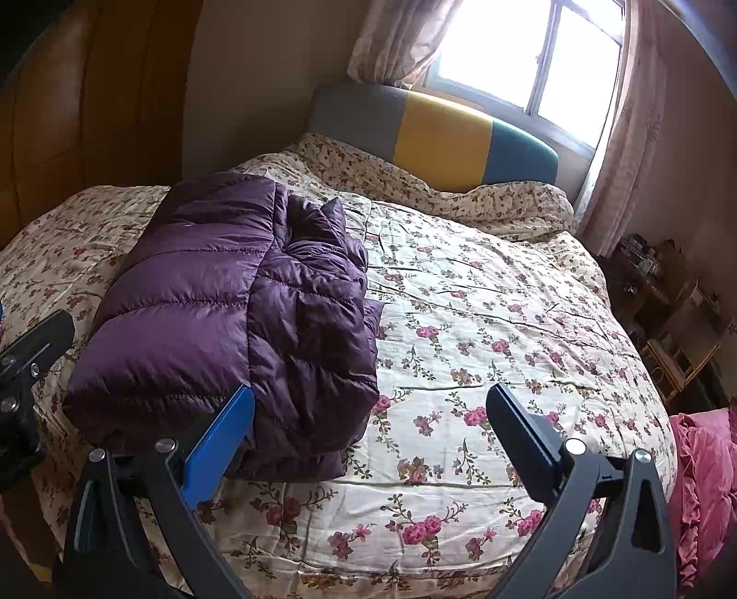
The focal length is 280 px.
### Where along the depth axis is the bed located at 461,369, counting from the camera, in cm?
29.4 cm

### Relative to the camera, is the headboard located at 442,134 nearer than the spot at pixel 334,494?
nope

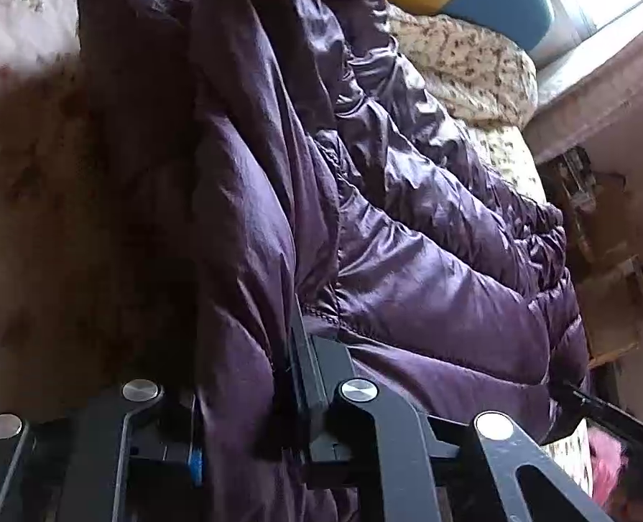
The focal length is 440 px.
### Where along the depth axis is the spot at pixel 439,17, counting from the camera, in cm?
93.5 cm

### Relative to the camera, is the spot at pixel 264,462 nearer than the spot at pixel 521,114?
yep

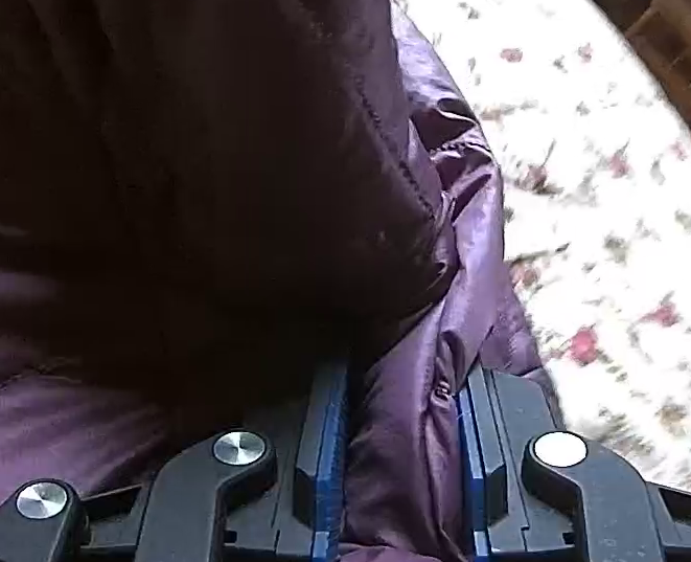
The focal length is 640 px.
### Where along the depth axis is the spot at pixel 289,543, counting from the camera, in cm?
7.4 cm

### Relative to the camera, is the spot at pixel 638,264 nearer than the spot at pixel 566,65?
yep

